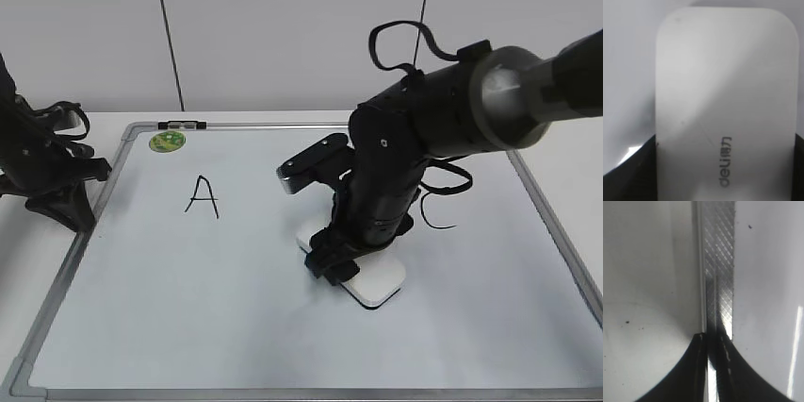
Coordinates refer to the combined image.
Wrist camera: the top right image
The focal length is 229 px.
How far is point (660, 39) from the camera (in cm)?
10.1
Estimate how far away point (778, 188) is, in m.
0.106
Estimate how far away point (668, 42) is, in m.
0.101
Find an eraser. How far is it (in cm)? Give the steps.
Location: (725, 104)
Endpoints: (656, 113), (796, 113)
Apparent size = 796 − 656 = 140 px
Physical size ≈ 6.4 cm
Distance from the camera = focal length × physical size / apparent size = 229 × 6.4 / 140 = 10.5 cm
